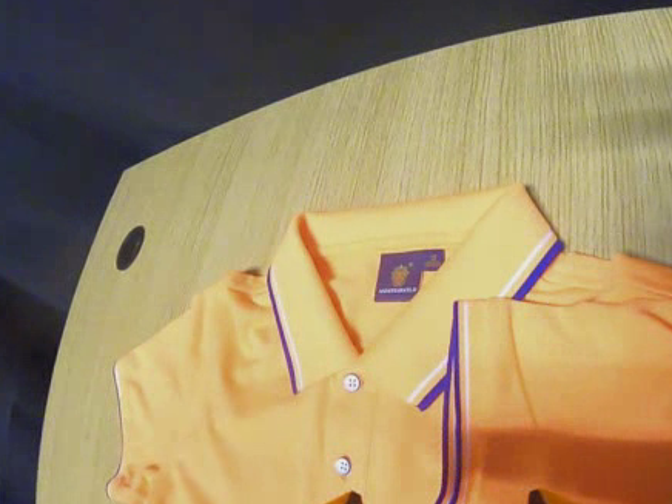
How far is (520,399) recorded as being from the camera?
0.187m

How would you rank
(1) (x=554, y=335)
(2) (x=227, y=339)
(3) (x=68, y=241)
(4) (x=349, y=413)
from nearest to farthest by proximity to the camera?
1. (1) (x=554, y=335)
2. (4) (x=349, y=413)
3. (2) (x=227, y=339)
4. (3) (x=68, y=241)

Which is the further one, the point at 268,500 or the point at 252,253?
the point at 252,253

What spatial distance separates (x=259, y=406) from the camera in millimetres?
275

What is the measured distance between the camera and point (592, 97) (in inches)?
9.46

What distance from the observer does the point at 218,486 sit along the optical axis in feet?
0.883

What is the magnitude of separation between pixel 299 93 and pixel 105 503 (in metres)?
0.447

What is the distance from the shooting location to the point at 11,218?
0.576 meters

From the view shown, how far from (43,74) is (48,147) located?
0.149m

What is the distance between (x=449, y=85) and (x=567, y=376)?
0.772 ft

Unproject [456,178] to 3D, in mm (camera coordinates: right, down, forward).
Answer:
(68, -49, 273)

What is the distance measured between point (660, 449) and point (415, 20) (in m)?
0.331

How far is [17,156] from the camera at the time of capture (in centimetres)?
52.4

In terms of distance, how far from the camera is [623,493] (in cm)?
13.6

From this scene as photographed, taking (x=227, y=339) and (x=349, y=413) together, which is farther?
(x=227, y=339)

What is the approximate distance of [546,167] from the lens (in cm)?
23.9

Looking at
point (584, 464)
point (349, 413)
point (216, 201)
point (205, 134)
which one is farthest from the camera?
point (205, 134)

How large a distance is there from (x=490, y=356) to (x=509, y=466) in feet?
0.178

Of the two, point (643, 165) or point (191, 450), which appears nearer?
point (643, 165)

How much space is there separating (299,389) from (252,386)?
4.0 centimetres

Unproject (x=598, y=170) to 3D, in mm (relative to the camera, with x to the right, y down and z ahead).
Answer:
(128, -49, 218)

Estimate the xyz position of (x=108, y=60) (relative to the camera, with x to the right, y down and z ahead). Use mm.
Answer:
(-223, -206, 405)

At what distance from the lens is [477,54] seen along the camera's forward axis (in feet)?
1.039
